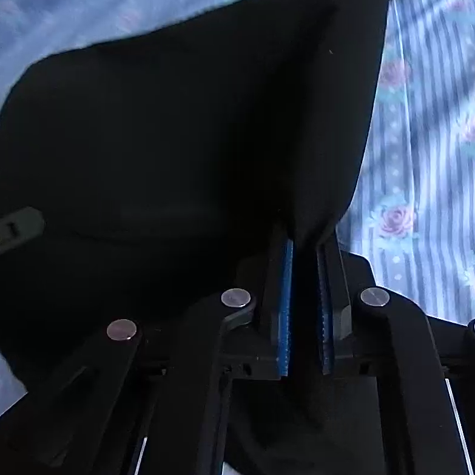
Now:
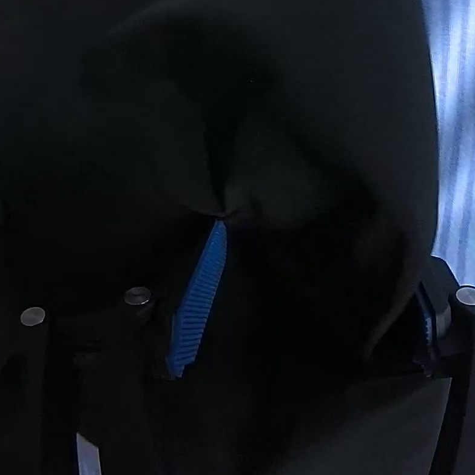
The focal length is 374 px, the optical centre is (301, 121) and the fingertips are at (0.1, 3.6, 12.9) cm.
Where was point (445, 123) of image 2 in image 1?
[431, 214]
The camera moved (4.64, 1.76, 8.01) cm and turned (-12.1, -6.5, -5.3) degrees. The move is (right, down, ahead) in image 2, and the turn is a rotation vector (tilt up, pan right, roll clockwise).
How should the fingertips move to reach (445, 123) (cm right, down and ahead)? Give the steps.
Same point in image 1: (431, 214)
Lens distortion: too large to triangulate
Estimated depth ≈ 11.0 cm
Right of the camera ≈ 4.5 cm
Down from the camera ≈ 0.1 cm
From the fingertips = (right, down, depth) - fingertips = (4.5, 0.1, 11.0) - (0.1, 3.6, 12.9) = (4.4, -3.5, -1.9) cm
If I closed now, would that point be between the fingertips? no
